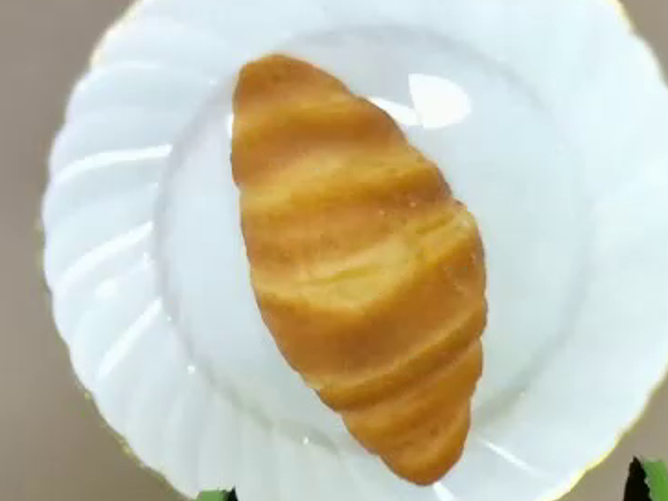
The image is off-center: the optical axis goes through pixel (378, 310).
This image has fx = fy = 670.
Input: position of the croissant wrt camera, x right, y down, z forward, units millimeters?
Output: (-5, -19, 179)
